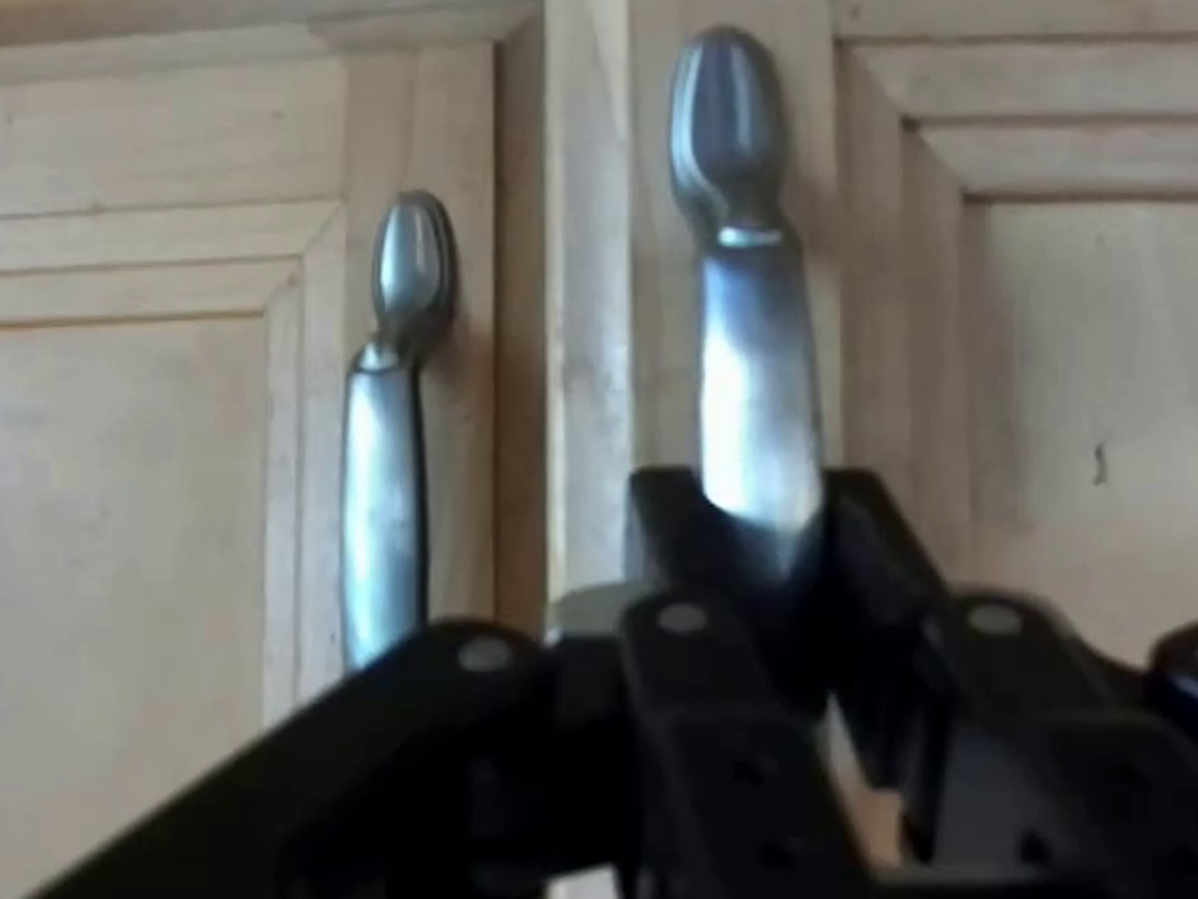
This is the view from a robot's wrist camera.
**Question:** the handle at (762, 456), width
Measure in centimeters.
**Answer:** 1.3 cm

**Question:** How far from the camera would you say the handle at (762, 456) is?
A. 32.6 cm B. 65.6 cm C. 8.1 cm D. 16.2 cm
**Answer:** D. 16.2 cm

